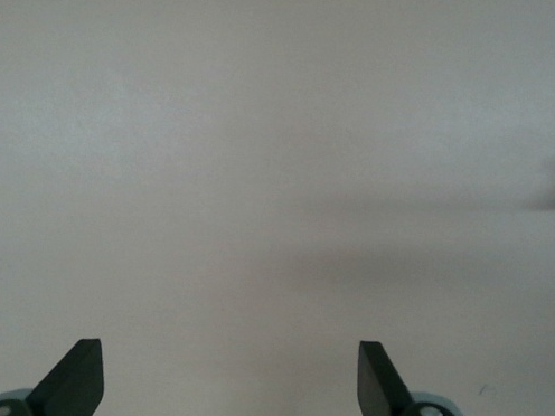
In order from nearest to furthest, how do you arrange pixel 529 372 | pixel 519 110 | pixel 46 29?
pixel 46 29, pixel 519 110, pixel 529 372

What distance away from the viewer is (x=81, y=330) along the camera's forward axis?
0.607 meters

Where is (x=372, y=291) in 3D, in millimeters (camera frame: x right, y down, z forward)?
(136, 120, 634)

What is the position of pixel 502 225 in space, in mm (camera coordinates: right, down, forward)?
(325, 25, 638)

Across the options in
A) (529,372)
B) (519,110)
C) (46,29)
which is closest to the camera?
(46,29)

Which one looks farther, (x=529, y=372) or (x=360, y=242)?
(x=529, y=372)

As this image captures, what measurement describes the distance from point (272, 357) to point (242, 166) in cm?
28.1

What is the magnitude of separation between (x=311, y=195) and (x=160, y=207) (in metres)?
0.211

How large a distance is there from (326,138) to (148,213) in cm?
26.8

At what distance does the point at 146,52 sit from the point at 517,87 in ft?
1.698

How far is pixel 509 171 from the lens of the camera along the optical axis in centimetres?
63.0

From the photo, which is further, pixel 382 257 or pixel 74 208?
pixel 382 257

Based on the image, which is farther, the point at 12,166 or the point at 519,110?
the point at 519,110

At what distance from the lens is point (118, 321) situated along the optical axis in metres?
0.610

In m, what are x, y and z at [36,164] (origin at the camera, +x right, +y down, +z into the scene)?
(-0.330, -0.059, 0.575)

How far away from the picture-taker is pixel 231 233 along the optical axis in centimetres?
60.8

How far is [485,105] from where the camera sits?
618 mm

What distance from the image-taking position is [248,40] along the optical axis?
581 millimetres

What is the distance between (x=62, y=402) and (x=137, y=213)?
49.5cm

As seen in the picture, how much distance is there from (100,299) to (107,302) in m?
0.012

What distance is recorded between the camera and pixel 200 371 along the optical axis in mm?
628

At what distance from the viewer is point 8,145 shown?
0.569m

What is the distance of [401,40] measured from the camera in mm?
598
